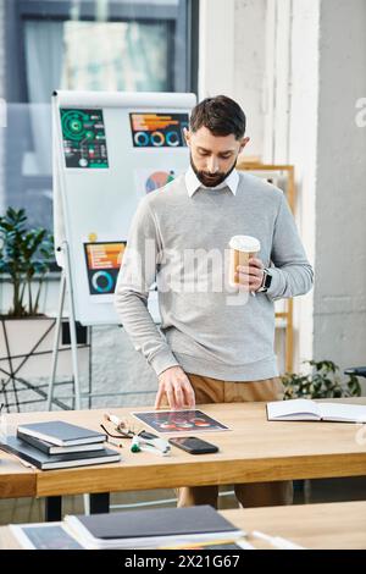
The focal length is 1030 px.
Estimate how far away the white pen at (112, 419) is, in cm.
261.5
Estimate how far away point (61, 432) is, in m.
2.36
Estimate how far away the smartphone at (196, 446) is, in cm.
242.4
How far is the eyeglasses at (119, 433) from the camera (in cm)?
254.3
